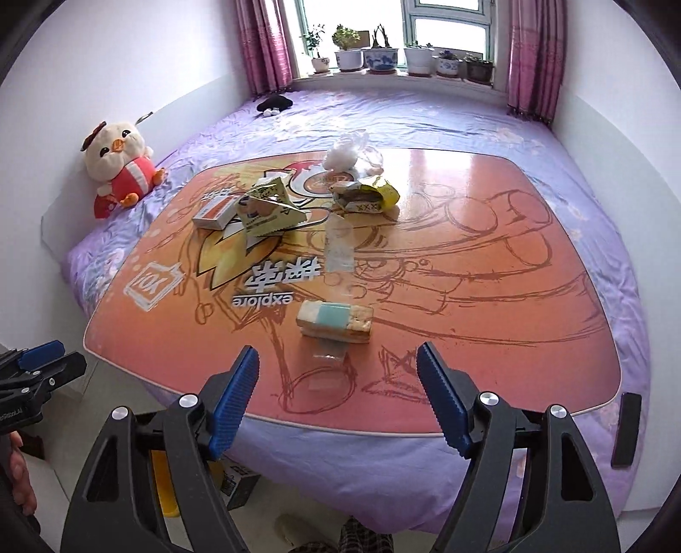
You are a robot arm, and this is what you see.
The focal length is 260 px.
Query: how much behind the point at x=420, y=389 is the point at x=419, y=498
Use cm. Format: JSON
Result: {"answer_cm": 10.5}
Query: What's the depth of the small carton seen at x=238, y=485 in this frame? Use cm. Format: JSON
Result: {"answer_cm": 55.7}
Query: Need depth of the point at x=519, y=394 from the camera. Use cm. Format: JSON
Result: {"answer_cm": 13.1}
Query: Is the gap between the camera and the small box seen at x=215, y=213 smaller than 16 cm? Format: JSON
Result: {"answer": false}
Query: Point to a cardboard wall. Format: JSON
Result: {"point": null}
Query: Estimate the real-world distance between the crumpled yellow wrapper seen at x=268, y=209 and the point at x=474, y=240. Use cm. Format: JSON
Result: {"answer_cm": 19.5}
